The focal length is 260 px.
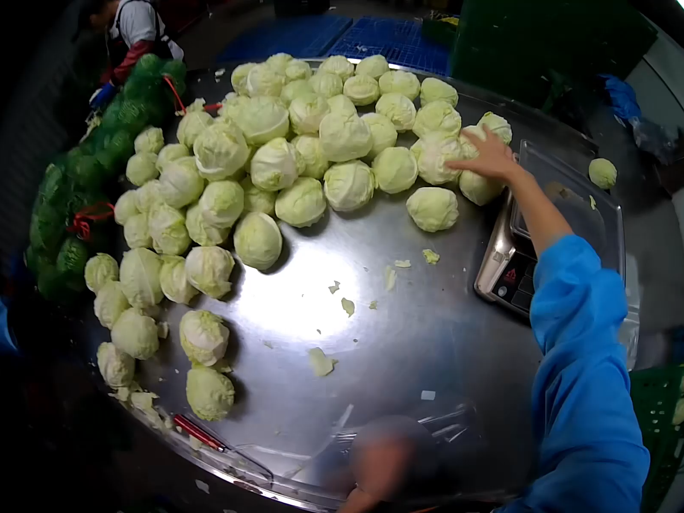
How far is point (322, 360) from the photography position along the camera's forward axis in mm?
440

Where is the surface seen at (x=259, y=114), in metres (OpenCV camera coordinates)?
(-0.155, -0.249, 0.406)

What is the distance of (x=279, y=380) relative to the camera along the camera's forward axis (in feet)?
1.453

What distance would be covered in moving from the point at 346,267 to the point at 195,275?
0.285 m

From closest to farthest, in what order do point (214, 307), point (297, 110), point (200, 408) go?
point (200, 408)
point (297, 110)
point (214, 307)

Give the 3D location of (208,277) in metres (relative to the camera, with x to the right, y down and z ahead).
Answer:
(-0.242, 0.037, 0.432)

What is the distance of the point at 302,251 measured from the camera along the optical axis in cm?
50.7

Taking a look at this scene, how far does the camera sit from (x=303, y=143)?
477mm

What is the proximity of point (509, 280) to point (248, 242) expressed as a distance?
1.525ft

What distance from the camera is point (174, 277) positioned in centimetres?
43.6

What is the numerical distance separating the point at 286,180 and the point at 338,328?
0.273 m

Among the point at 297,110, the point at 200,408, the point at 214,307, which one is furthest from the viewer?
the point at 214,307

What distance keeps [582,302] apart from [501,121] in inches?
20.50

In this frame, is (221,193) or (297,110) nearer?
(221,193)

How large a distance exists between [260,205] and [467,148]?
453 millimetres

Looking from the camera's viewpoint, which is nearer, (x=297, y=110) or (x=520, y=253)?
(x=520, y=253)

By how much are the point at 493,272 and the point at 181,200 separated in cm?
58.5

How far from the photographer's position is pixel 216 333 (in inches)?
15.86

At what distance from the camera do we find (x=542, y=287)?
22.7 cm

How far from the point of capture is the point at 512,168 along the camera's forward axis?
0.310 m

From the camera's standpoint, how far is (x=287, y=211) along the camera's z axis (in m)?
0.450

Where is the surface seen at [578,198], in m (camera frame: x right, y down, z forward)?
(0.502, -0.126, 0.386)
